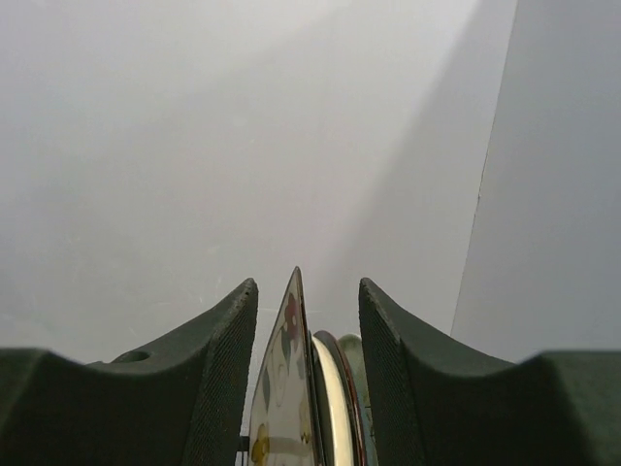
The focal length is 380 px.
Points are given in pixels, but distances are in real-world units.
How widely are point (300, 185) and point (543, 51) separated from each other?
1.305ft

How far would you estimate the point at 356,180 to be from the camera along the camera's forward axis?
0.544 meters

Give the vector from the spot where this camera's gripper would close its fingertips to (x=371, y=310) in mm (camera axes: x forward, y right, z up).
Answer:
(-32, 20, -3)

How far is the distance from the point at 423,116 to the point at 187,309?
43.1cm

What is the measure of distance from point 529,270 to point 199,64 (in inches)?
20.61

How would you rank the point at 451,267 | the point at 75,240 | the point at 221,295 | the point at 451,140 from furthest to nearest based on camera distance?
the point at 451,267 > the point at 451,140 > the point at 221,295 > the point at 75,240

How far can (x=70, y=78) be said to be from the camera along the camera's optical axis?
0.399m

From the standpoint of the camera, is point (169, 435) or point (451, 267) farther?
point (451, 267)

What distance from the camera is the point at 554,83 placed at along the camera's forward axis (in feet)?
1.715

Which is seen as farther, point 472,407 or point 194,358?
point 194,358

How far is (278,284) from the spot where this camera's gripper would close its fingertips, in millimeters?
387

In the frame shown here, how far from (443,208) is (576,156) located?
0.621 feet

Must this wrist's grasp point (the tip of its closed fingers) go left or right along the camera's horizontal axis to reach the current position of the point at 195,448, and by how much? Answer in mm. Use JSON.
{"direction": "left", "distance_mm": 21}

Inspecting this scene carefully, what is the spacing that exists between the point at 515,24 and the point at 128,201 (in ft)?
2.018

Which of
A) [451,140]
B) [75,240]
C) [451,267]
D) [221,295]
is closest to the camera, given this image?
[75,240]

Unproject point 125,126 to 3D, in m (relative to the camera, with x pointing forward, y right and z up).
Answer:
(0.426, -0.208, 0.124)

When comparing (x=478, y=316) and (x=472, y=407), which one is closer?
(x=472, y=407)

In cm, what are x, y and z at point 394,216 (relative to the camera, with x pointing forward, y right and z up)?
(58.1, 12.7, 3.2)

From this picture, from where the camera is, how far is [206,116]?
454 mm

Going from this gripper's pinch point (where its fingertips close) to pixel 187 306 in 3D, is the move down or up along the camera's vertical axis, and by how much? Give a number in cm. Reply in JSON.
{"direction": "down", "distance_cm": 6.9}

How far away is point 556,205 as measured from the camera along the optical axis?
51.9 cm

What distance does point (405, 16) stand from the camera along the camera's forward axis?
520mm

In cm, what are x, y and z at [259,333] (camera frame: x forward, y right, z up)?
(53.4, -7.2, -13.5)

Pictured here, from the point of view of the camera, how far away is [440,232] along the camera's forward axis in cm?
62.2

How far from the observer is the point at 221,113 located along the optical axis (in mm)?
460

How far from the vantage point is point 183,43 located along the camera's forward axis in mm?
430

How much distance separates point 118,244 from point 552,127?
0.591 metres
